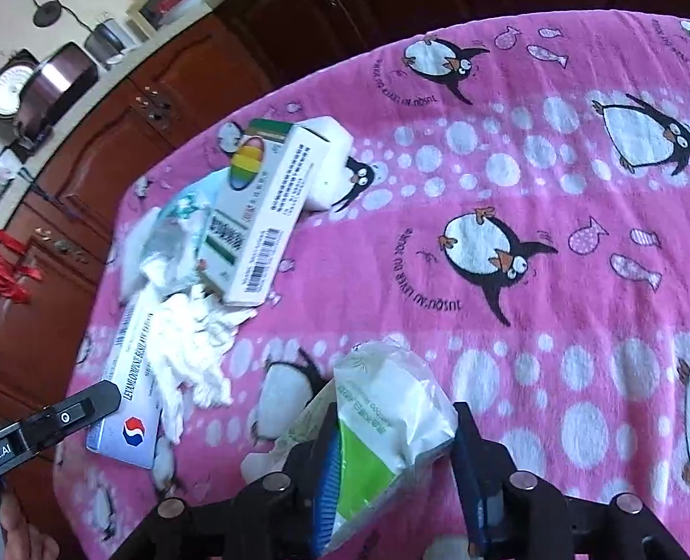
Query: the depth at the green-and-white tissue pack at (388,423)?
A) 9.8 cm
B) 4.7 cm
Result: A
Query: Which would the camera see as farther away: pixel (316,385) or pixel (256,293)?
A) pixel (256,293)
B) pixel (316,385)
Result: A
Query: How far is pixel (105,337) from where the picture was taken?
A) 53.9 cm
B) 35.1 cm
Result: B
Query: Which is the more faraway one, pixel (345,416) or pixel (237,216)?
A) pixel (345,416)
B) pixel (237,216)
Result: B
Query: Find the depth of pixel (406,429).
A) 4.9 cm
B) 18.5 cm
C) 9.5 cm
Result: C
